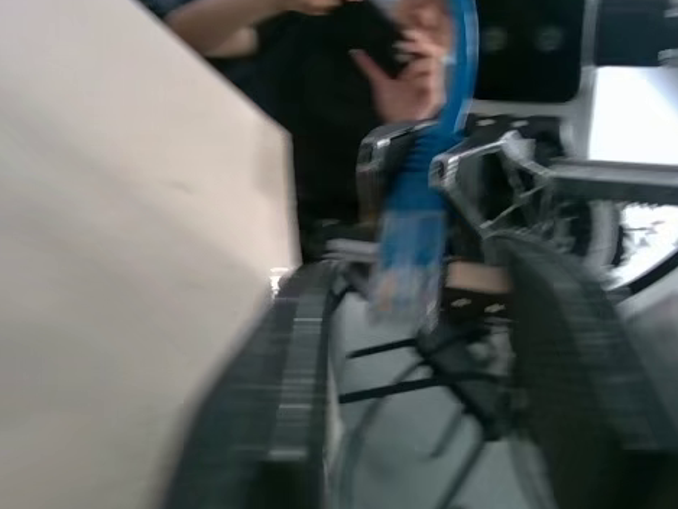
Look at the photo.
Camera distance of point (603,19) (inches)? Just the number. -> 6.5
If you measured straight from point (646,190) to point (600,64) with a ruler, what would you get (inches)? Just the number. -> 1.8
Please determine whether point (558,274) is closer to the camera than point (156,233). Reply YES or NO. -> YES
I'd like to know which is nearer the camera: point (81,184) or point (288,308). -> point (288,308)
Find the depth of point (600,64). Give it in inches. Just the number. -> 6.8
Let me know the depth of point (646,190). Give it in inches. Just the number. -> 6.1
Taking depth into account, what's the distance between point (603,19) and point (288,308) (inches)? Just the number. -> 5.7
